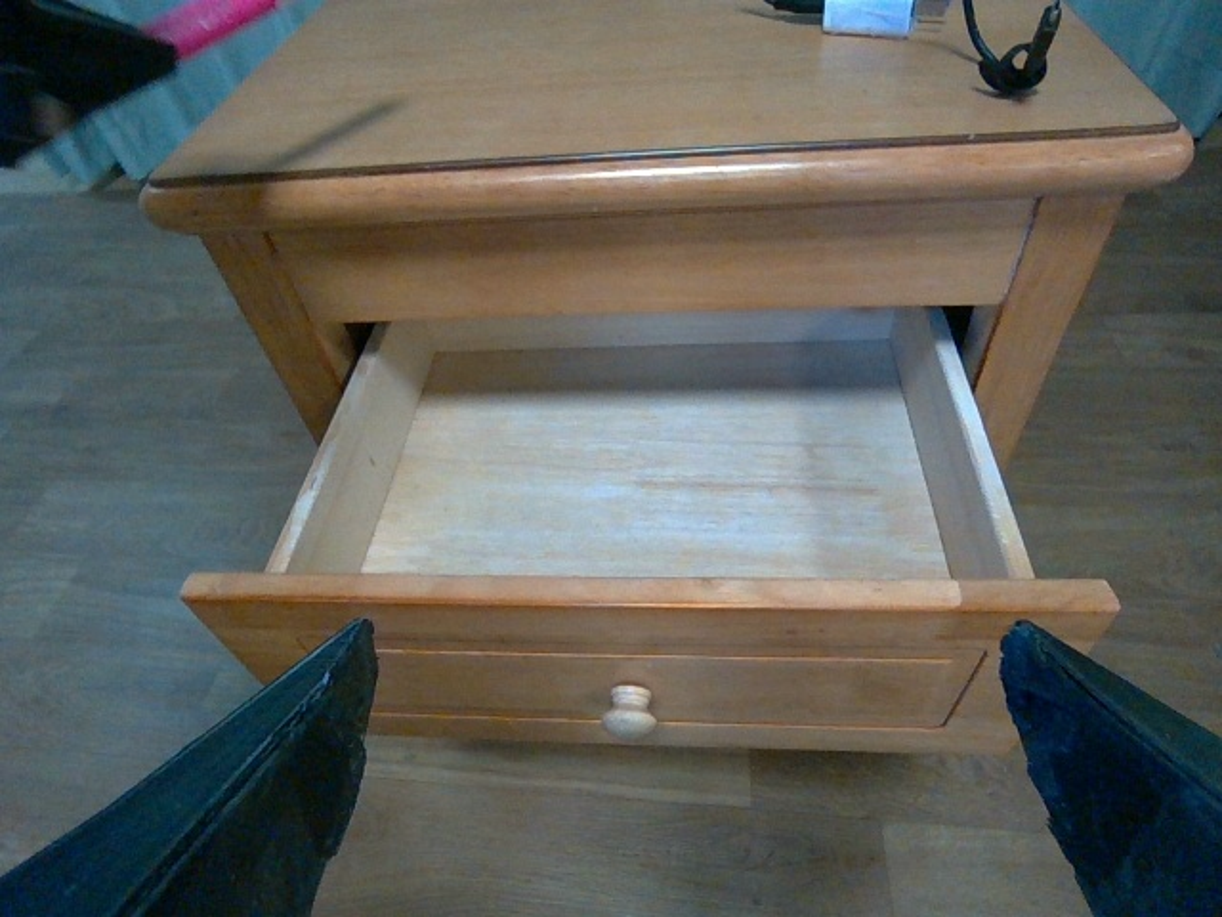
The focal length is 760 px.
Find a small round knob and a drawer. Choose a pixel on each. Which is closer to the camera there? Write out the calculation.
Small round knob: at (631, 721), depth ≈ 32.8 cm
Drawer: at (736, 520), depth ≈ 43.8 cm
Compare the depths: 32.8 < 43.8
Answer: small round knob
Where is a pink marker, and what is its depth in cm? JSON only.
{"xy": [197, 33], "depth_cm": 27.6}
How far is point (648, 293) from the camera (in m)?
0.404
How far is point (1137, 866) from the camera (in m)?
0.077
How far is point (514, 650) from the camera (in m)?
0.319
